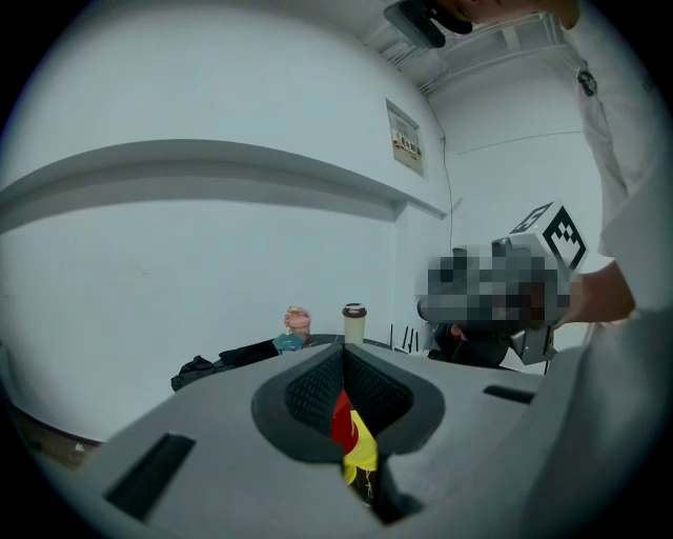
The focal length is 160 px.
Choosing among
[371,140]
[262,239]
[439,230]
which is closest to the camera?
[262,239]

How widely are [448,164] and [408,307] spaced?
1.484m

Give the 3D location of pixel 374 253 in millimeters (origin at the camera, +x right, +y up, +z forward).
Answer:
(234, 82, 994)

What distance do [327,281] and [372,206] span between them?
558 mm

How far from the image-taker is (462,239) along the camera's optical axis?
4.103ft

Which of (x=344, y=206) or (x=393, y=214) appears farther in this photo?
(x=393, y=214)

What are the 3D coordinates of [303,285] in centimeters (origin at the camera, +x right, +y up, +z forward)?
(-16.5, -9.4, 73.6)

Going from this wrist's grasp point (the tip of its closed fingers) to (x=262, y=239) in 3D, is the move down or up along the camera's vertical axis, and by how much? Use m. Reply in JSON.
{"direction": "up", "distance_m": 0.164}

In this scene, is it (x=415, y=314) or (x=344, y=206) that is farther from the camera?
(x=415, y=314)

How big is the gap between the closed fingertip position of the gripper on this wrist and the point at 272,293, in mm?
622

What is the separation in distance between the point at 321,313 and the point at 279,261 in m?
0.339

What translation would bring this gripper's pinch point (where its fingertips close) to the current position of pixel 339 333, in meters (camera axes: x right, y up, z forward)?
(-0.003, -0.333, 0.758)

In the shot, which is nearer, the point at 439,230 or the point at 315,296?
the point at 315,296

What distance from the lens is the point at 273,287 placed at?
2.154ft

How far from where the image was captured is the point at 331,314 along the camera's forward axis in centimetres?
83.4

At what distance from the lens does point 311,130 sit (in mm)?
531

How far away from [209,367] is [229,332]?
0.247m

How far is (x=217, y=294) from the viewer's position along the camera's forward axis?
20.72 inches

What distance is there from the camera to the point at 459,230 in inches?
49.85

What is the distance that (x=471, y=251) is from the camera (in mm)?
1188

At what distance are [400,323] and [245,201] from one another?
1222 millimetres

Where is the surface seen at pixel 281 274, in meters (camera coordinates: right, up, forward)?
(-0.251, -0.036, 0.673)

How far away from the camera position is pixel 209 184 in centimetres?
47.9

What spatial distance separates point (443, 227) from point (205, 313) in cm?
183.4

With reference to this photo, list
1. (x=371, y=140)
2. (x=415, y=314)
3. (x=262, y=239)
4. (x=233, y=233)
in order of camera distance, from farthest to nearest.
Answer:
(x=415, y=314) > (x=371, y=140) > (x=262, y=239) > (x=233, y=233)

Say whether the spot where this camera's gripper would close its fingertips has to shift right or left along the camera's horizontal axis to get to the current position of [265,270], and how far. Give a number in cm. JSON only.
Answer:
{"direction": "left", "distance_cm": 31.6}

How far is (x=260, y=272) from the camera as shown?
2.037 feet
